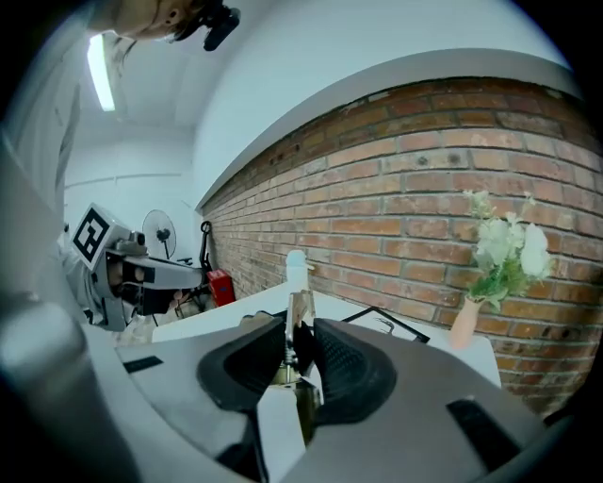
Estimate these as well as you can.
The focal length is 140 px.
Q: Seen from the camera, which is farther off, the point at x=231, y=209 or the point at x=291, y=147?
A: The point at x=231, y=209.
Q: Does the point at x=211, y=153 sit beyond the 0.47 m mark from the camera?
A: Yes.
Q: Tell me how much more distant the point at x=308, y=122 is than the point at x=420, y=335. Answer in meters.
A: About 0.217 m.
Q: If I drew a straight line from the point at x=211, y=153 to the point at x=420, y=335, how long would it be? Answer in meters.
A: About 1.714 m.
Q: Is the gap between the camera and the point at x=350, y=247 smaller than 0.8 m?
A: Yes.
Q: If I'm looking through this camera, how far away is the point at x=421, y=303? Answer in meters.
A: About 0.315 m.
